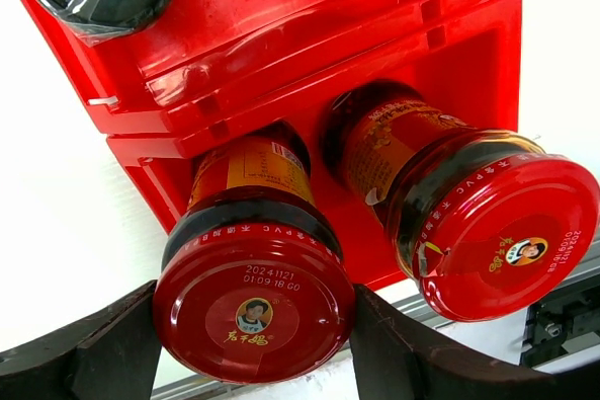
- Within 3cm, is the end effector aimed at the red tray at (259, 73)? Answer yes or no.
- no
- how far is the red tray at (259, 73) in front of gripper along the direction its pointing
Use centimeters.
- It's 6.0cm.
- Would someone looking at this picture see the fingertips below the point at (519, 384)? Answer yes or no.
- No.
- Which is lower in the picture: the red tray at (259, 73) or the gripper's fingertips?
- The gripper's fingertips are lower in the picture.
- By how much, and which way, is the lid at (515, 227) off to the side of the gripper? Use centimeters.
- 8.4cm right, roughly.
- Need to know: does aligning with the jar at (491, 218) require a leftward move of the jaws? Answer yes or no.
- no
